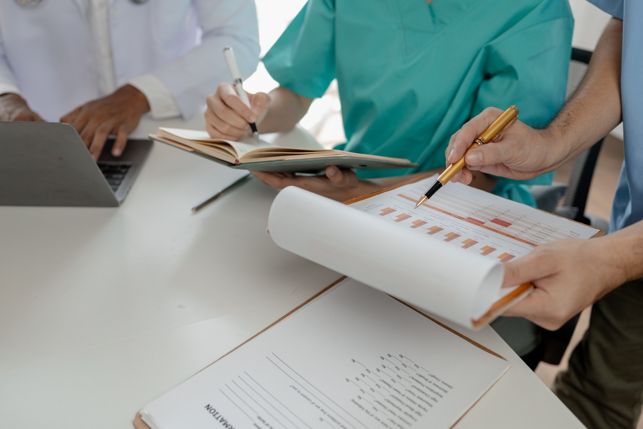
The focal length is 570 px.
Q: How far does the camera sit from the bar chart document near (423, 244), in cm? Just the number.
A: 43.3
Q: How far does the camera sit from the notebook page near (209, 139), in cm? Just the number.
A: 64.3
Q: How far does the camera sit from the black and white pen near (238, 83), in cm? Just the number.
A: 74.2
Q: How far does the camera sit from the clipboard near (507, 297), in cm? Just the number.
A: 43.4
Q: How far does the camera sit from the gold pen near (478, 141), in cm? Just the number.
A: 58.0
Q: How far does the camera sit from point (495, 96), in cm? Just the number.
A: 71.1
